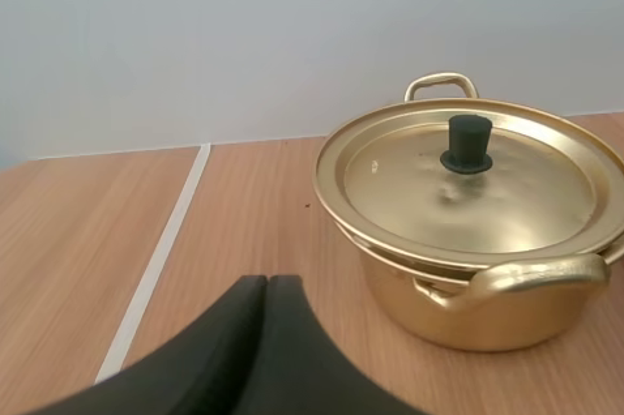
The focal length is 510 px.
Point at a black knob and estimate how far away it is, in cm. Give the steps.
Position in the image: (469, 129)
Endpoints: (466, 115), (466, 174)
Span in the image = 174 - 115 = 59 px
Real span ~ 3.1 cm
Depth = focal length * real span / span in the image = 510 * 3.1 / 59 = 26.8 cm
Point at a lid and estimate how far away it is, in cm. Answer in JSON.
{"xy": [471, 182], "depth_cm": 26.3}
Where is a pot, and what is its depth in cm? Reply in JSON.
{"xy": [490, 213], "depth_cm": 24.4}
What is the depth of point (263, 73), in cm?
46.7
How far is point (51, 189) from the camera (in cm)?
46.4
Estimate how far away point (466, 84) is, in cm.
35.5
